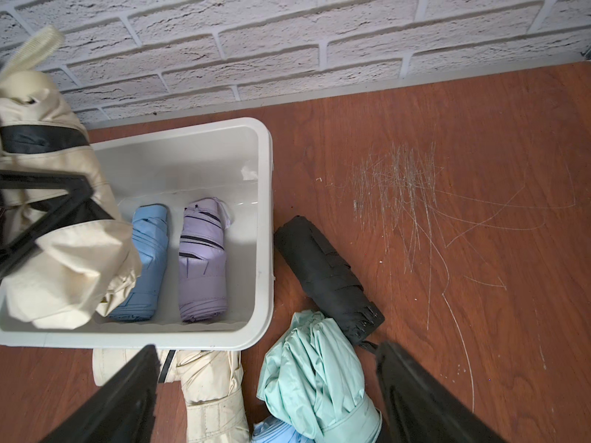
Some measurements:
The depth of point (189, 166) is 13 in.
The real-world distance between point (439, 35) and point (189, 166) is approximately 17 in.
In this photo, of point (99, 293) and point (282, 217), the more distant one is point (282, 217).
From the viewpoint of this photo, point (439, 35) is 16 in away.
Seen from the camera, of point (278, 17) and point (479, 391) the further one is point (278, 17).
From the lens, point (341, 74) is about 18 in away.
